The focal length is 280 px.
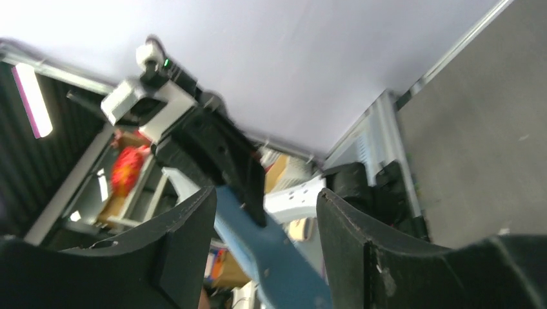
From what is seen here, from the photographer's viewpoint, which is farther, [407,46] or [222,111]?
[407,46]

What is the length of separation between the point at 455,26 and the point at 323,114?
13.36 inches

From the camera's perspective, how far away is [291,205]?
0.502 m

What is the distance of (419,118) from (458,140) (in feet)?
0.368

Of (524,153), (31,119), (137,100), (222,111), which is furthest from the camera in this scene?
(31,119)

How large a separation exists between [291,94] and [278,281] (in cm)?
57.6

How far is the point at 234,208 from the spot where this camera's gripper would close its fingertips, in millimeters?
93

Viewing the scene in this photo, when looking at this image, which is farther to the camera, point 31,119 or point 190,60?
point 31,119

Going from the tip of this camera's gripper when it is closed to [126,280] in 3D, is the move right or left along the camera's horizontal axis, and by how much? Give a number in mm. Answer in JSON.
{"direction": "left", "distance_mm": 27}

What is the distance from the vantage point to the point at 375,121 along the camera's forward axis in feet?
2.225

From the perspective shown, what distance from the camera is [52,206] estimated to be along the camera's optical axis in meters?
3.328

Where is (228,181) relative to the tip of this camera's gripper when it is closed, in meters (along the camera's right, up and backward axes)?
(-0.035, -0.004, -0.110)

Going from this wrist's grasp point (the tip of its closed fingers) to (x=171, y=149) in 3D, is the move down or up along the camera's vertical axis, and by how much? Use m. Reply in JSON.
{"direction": "up", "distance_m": 0.026}

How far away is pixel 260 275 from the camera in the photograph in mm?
199

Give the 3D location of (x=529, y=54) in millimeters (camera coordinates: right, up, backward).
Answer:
(352, 141, -374)

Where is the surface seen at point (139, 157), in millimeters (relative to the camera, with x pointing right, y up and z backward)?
(-1784, 8, -3784)

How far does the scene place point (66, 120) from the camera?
3.301 m

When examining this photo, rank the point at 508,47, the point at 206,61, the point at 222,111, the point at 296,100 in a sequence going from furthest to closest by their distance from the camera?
the point at 296,100 > the point at 206,61 > the point at 508,47 > the point at 222,111

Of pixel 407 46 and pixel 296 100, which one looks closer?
pixel 407 46

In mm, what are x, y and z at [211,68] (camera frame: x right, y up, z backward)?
(-144, 219, -681)

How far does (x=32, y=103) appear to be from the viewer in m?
2.539

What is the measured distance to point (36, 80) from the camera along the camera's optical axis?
2.526 metres

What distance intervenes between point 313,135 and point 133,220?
3.439 metres

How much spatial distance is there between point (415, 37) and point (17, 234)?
397.3cm

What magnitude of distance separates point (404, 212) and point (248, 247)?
0.370 meters

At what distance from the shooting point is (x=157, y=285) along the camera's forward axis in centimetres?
7.2

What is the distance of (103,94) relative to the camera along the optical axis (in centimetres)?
75.3
